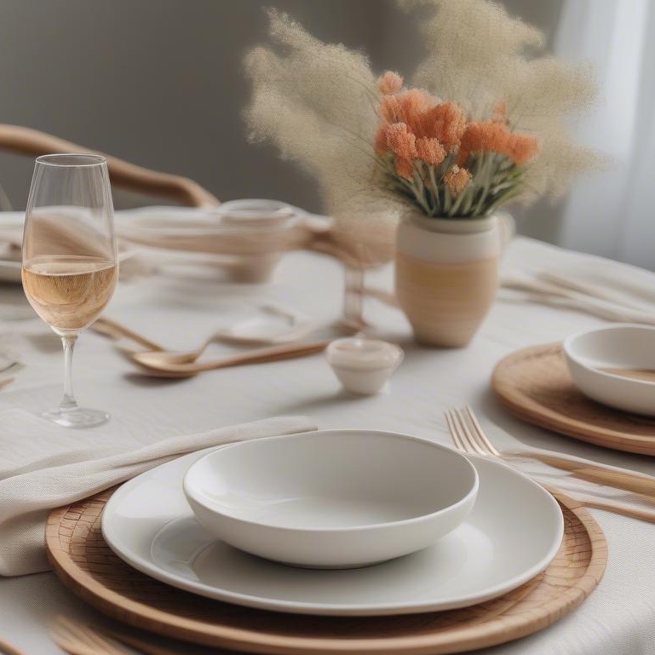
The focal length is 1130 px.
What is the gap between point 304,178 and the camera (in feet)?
12.9

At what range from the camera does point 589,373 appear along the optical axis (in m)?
1.00

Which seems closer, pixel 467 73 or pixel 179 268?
pixel 467 73

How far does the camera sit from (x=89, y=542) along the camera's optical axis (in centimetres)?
71

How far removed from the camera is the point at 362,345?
3.65 feet

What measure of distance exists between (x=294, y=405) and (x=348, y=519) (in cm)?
31

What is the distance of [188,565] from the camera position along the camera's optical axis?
2.20ft

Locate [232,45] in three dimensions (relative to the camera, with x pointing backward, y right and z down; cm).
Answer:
(-363, -30, -90)

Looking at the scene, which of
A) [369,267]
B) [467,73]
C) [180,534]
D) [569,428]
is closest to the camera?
[180,534]

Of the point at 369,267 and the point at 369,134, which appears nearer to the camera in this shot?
the point at 369,134

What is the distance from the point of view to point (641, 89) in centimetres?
306

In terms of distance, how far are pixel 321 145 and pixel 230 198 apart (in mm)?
2613

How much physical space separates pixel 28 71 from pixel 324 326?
2.25m

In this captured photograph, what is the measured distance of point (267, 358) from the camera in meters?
1.18

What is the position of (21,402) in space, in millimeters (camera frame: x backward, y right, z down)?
(-1042, -280, 69)

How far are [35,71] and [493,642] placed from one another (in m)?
2.95

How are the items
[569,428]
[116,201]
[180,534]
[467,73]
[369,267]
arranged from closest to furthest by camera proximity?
[180,534]
[569,428]
[467,73]
[369,267]
[116,201]

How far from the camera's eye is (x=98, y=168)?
36.0 inches

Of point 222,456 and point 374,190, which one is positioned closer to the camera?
point 222,456

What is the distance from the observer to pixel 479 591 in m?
0.62

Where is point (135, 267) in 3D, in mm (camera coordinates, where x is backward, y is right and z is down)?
(-1482, -250, -79)

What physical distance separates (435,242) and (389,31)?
2946mm

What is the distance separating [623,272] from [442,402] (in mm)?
549
